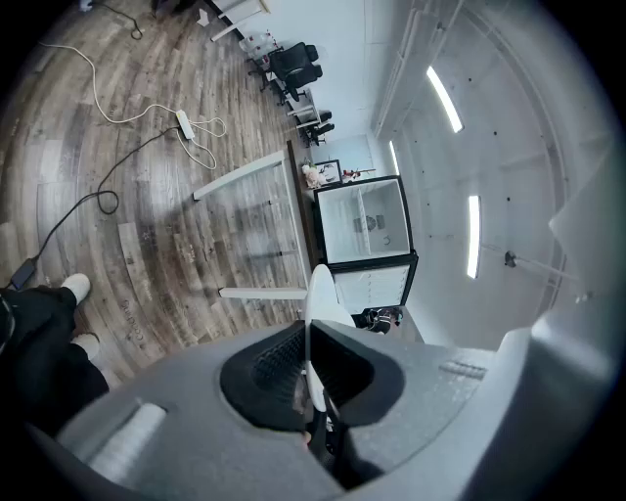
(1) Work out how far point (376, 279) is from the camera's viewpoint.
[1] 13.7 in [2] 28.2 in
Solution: [2] 28.2 in
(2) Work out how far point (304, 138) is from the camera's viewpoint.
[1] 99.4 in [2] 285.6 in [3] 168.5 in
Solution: [3] 168.5 in
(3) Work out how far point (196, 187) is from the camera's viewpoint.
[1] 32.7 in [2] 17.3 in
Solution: [1] 32.7 in
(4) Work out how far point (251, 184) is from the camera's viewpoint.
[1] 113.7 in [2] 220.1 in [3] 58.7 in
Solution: [3] 58.7 in
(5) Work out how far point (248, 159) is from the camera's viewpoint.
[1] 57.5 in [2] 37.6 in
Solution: [1] 57.5 in
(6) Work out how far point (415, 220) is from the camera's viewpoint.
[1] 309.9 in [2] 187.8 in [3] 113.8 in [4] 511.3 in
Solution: [2] 187.8 in
